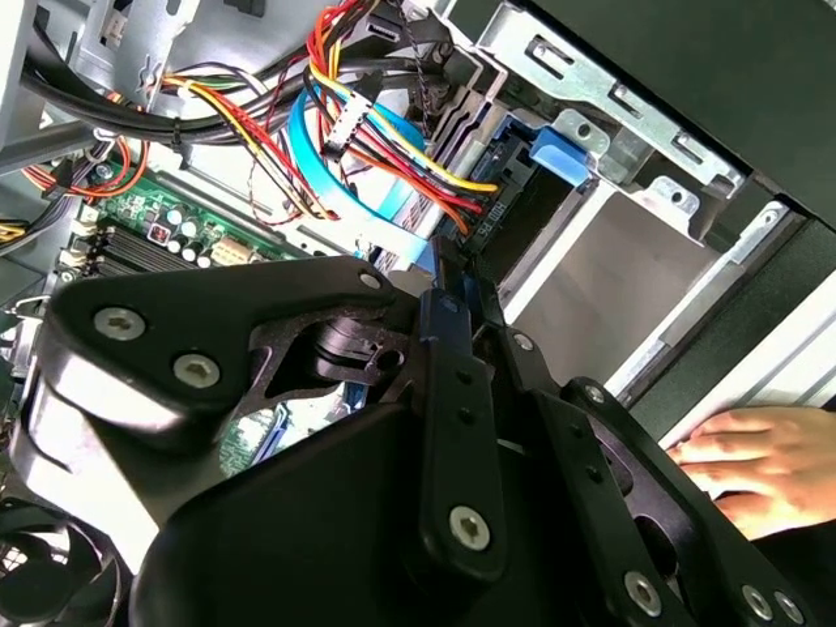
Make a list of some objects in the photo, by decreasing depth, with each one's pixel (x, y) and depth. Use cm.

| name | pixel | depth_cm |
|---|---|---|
| green circuit board | [239, 447] | 37.3 |
| black cooling fan | [56, 570] | 31.0 |
| green circuit board | [146, 207] | 29.2 |
| multicolored wire bundle | [252, 109] | 23.3 |

